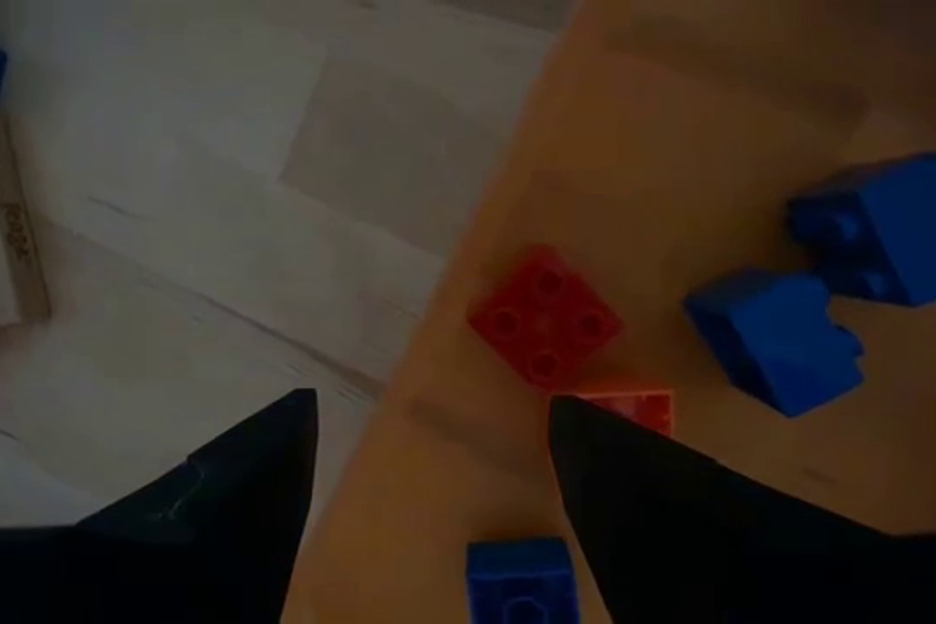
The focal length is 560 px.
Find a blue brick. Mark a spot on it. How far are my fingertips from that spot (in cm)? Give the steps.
Where the fingertips would meet: at (441, 410), depth: about 10.9 cm
Blue brick: at (522, 588), depth: about 16.7 cm
Forward = object depth - fingertip depth = 16.7 - 10.9 = 5.8 cm
Right of the fingertips: about 3.0 cm
Down from the fingertips: about 6.3 cm
Distance = sqrt(forward^2 + right^2 + down^2) = sqrt(5.8^2 + 3.0^2 + 6.3^2) = 9.1 cm
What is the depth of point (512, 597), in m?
0.168
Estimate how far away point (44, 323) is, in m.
0.209
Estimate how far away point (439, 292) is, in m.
0.182
